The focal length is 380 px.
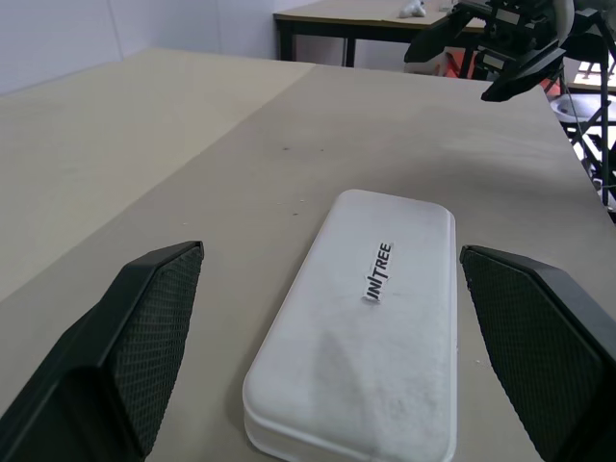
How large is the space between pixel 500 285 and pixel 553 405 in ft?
0.086

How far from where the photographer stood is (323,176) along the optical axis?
34.4 centimetres

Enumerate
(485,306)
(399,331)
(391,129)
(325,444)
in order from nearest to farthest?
(485,306)
(325,444)
(399,331)
(391,129)

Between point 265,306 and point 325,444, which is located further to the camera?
point 265,306

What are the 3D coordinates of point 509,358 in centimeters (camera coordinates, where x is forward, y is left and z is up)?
(7.9, -4.2, -2.6)

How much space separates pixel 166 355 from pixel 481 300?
2.90 inches

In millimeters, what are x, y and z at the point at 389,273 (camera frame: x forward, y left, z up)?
(210, -45, -23)

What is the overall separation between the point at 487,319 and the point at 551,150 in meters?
0.410

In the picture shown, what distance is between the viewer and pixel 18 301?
224 mm

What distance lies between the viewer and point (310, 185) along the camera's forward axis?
330mm

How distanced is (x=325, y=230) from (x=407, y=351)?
9.8cm

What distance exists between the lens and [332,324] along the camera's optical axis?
175mm

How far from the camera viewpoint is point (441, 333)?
0.579ft

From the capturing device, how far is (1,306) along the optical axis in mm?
220

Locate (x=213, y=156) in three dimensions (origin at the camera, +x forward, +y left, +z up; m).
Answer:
(0.377, 0.095, 0.076)

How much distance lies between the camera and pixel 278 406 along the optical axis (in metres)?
0.142

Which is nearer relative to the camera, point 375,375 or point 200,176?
point 375,375

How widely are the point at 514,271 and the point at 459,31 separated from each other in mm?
284

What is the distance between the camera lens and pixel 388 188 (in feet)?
1.086

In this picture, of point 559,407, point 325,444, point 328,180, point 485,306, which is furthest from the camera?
point 328,180

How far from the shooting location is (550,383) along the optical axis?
67 mm

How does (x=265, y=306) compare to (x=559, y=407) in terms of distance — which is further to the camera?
(x=265, y=306)

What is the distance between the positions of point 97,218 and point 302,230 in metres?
0.159
